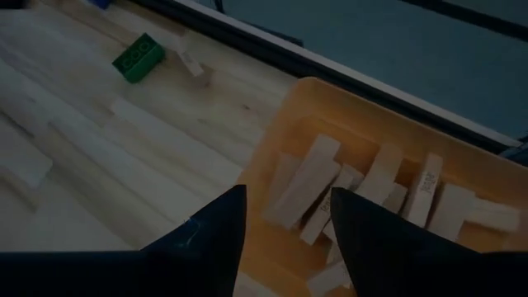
If the green block located at (143, 54) switched sides relative to the gripper, would it end up on the camera's left?
(a) no
(b) yes
Answer: (a)
A puck slides from the green block located at (143, 54) horizontally toward the left border of the image. Will it go over the image's central vertical line?
(a) yes
(b) no
Answer: (b)
Suppose the tan wooden block located at (418, 202) and a cup placed at the exact middle of the image trade positions. Which way does the cup travel, left or right?
(a) left
(b) right
Answer: (b)
If the robot's leftward approach in the camera view was meant to end in line with the tan wooden block located at (418, 202), which error did it make, overshot or stopped short?
(a) overshot
(b) stopped short
Answer: (a)
